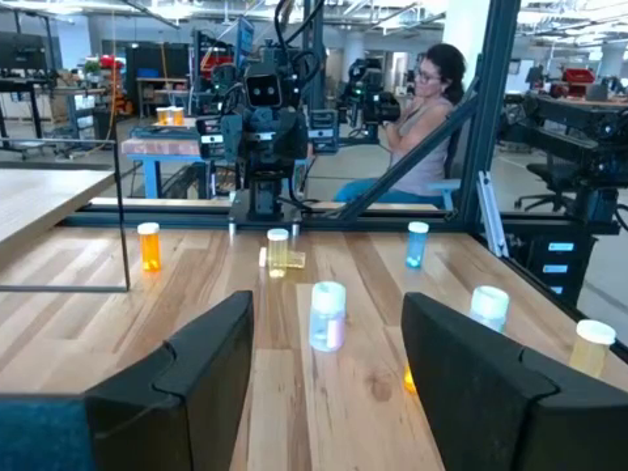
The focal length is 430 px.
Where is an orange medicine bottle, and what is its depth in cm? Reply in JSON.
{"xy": [151, 228], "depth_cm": 55.6}
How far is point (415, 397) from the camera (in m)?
0.356
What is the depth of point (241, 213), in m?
0.740
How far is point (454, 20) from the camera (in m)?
3.826
